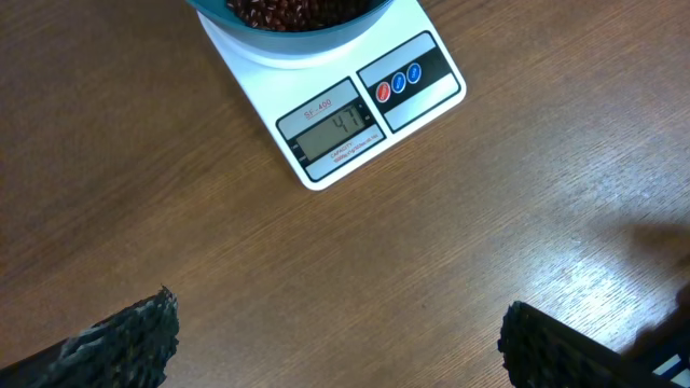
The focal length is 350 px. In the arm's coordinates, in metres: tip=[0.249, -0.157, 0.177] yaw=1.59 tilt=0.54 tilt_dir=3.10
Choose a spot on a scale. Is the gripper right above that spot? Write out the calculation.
Scale: pixel (343, 100)
Where the gripper would land: (335, 256)
Offset right in the picture ≈ 0.003 m
Offset up in the picture ≈ 0.120 m
Picture right, in the arm's axes = (cos(yaw), sin(yaw)) = (cos(1.59), sin(1.59)) = (-0.019, 1.000)
Picture up, in the arm's axes = (-sin(yaw), cos(yaw)) = (-1.000, -0.019)
Move = offset right × picture right + offset up × picture up = 0.003 × (-0.019, 1.000) + 0.120 × (-1.000, -0.019) = (-0.120, 0.001) m
New position = tip + move = (0.249, -0.157) + (-0.120, 0.001) = (0.129, -0.156) m
Distance to move = √((-0.120)² + 0.001²) = 0.120 m
Lined up (within 0.02 m)? 0.120 ≥ 0.02, so no
